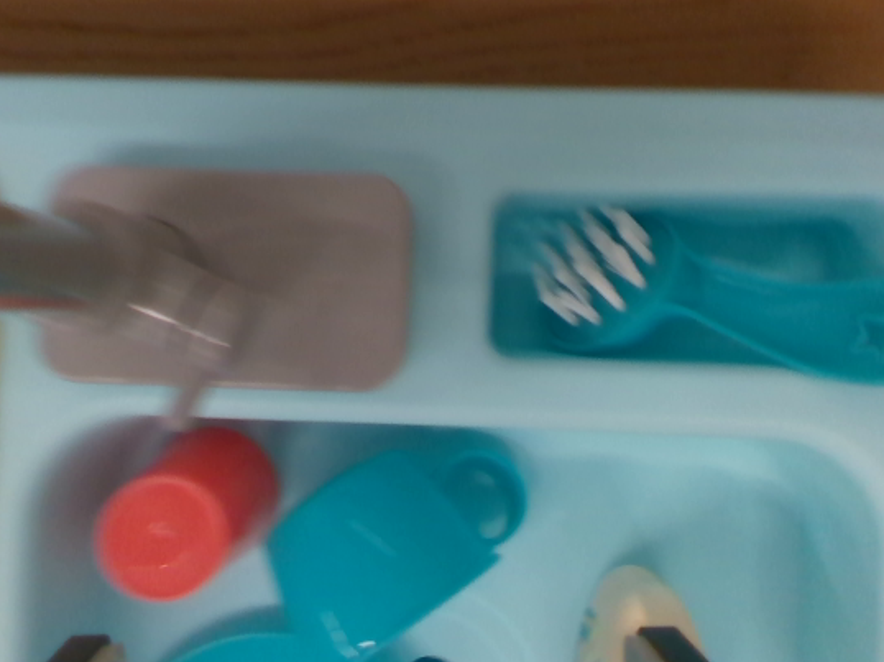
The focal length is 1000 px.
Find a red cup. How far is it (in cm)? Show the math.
Pixel: (173, 524)
Edge pixels: (144, 474), (228, 557)
Span in the image = sqrt((228 - 144)**2 + (557 - 474)**2) = 118 px
Physical span ~ 2.9 cm
Distance from the camera = focal length * physical span / span in the image = 1000 * 2.9 / 118 = 24.6 cm
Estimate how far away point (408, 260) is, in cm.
22.2
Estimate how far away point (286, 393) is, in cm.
23.3
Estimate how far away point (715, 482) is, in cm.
29.2
